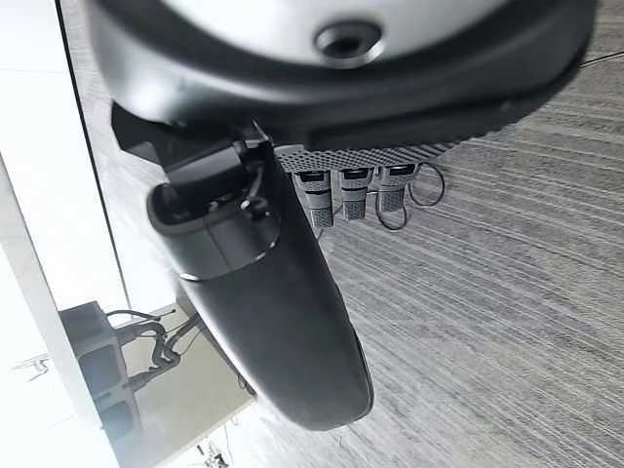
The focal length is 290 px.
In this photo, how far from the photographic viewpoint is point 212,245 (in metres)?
0.066

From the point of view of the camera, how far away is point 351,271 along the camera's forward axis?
0.865 meters

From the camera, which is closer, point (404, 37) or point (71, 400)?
point (404, 37)

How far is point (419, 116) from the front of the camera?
61 mm

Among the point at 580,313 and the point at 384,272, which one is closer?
the point at 580,313

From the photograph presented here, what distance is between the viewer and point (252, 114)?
6.1 cm

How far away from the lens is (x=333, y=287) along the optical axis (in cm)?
8.9

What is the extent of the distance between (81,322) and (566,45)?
1.370 m

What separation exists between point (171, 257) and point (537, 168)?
594 millimetres

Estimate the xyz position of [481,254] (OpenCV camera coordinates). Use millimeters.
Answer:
(340, 23, 589)

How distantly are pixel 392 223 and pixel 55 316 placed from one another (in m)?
0.942

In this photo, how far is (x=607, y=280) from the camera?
0.460 metres

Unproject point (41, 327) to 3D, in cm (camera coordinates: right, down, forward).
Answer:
(-72.0, 22.4, 78.5)

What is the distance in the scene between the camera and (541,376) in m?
0.571

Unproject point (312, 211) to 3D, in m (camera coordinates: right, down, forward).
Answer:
(0.001, -0.018, 0.165)

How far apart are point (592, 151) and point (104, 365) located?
1.440m

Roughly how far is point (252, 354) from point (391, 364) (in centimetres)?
87.0

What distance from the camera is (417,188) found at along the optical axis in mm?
643

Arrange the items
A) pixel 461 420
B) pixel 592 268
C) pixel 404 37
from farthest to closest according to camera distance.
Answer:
pixel 461 420
pixel 592 268
pixel 404 37

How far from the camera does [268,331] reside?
77mm

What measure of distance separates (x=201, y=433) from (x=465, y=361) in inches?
53.90

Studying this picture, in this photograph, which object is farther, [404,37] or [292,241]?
[292,241]

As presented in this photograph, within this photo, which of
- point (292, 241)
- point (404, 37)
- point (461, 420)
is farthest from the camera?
point (461, 420)
